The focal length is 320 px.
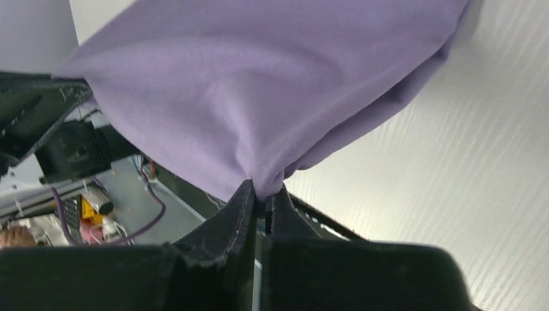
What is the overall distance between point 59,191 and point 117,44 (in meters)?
0.71

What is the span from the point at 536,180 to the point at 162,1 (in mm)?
279

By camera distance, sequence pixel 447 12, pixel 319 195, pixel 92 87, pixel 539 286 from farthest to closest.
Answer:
pixel 319 195, pixel 92 87, pixel 539 286, pixel 447 12

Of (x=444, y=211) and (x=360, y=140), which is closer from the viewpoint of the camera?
(x=444, y=211)

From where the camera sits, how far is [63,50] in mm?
666

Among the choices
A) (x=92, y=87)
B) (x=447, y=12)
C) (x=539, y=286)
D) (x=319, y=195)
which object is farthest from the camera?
(x=319, y=195)

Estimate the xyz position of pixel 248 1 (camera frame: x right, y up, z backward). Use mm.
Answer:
(-19, 110, -222)

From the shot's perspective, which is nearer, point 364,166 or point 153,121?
point 153,121

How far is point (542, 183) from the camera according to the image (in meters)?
0.18

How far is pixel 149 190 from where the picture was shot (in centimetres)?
58.5

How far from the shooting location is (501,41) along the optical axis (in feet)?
0.57

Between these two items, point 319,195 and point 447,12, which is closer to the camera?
point 447,12

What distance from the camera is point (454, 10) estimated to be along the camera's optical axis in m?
0.18

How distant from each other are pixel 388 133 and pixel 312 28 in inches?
3.77

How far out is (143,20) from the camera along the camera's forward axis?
232 mm

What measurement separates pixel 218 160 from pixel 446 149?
154 mm

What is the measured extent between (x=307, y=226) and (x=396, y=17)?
0.16m

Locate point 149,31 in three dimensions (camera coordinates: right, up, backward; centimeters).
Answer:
(-9.1, 9.0, -22.5)

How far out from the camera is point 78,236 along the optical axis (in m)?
0.83

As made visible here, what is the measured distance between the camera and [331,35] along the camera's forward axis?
0.20 meters

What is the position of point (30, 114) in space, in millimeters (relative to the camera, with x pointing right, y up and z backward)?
(-187, 31, -236)

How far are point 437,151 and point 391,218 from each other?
71mm

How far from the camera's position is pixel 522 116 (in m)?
0.18
